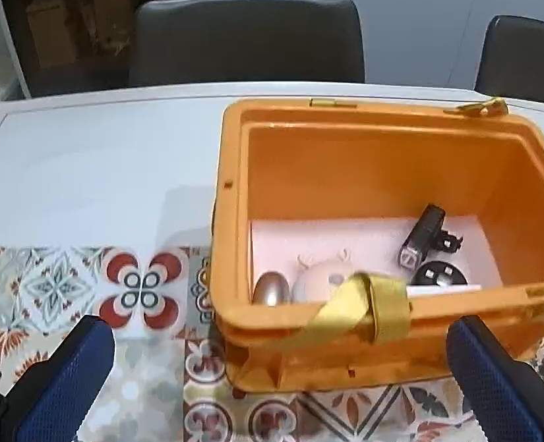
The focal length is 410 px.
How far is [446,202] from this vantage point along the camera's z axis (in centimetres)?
40.1

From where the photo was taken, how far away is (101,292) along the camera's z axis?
36.8cm

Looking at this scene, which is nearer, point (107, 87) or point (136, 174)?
point (136, 174)

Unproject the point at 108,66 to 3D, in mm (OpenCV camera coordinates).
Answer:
(-482, -449, 1058)

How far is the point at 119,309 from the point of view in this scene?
35.8cm

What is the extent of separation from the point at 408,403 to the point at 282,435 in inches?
4.33

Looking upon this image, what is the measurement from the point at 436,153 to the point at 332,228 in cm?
12.8

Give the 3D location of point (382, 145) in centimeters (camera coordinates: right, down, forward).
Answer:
(9.6, -6.5, 34.2)

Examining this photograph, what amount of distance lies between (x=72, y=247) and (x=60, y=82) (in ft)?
2.843

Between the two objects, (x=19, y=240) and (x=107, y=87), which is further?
(x=107, y=87)

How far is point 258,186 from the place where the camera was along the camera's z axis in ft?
1.227

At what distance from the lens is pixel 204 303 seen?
366mm

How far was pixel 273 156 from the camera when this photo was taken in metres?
0.347

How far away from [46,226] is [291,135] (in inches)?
11.72

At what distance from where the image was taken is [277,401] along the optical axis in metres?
0.312

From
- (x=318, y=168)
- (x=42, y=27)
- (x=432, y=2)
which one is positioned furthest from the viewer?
(x=42, y=27)

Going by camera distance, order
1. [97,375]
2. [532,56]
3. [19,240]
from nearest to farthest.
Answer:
[97,375], [19,240], [532,56]

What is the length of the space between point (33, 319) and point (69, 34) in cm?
94.9

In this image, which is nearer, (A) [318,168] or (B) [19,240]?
(A) [318,168]

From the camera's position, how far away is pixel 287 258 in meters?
0.387

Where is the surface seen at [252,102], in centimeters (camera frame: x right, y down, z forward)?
(-1.6, -9.6, 32.0)

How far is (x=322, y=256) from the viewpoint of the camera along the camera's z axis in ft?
1.275

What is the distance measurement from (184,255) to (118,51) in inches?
36.02
